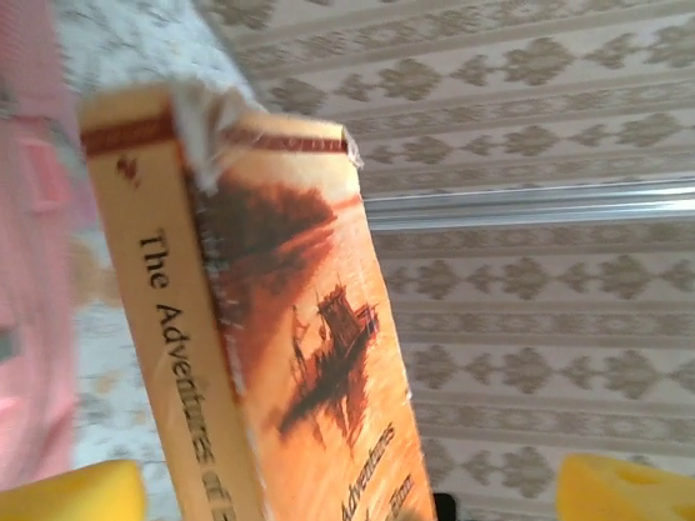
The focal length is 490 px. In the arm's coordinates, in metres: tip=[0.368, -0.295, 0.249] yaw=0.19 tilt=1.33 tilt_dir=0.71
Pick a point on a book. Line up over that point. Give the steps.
Book: pixel (254, 292)
Spot straight below the gripper: (282, 473)
Gap right in the image ~ -0.008 m
Gap up in the image ~ 0.036 m
Image right, in the arm's axes = (cos(yaw), sin(yaw)) = (cos(0.19), sin(0.19)) = (0.982, 0.189)
Image up, in the arm's axes = (-sin(yaw), cos(yaw)) = (-0.189, 0.982)
Move = gap right * image right + gap up * image up = -0.008 * (0.982, 0.189) + 0.036 * (-0.189, 0.982) = (-0.015, 0.034) m
Goal = tip + move = (0.368, -0.295) + (-0.015, 0.034) = (0.353, -0.261) m
Distance to move = sqrt((-0.015)**2 + 0.034**2) = 0.037 m
Lined up already (within 0.02 m)? 0.037 >= 0.02, so no
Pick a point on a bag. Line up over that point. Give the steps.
Bag: pixel (4, 186)
Spot straight below the gripper: (282, 473)
Gap right in the image ~ 0.058 m, after correcting for the viewing angle (in raw pixels, the point is left of the landing spot)
Gap up in the image ~ 0.090 m
Image right, in the arm's axes = (cos(yaw), sin(yaw)) = (cos(0.19), sin(0.19)) = (0.982, 0.189)
Image up, in the arm's axes = (-sin(yaw), cos(yaw)) = (-0.189, 0.982)
Move = gap right * image right + gap up * image up = 0.058 * (0.982, 0.189) + 0.090 * (-0.189, 0.982) = (0.040, 0.099) m
Goal = tip + move = (0.368, -0.295) + (0.040, 0.099) = (0.408, -0.196) m
Distance to move = sqrt(0.040**2 + 0.099**2) = 0.107 m
Lined up already (within 0.02 m)? 0.107 >= 0.02, so no
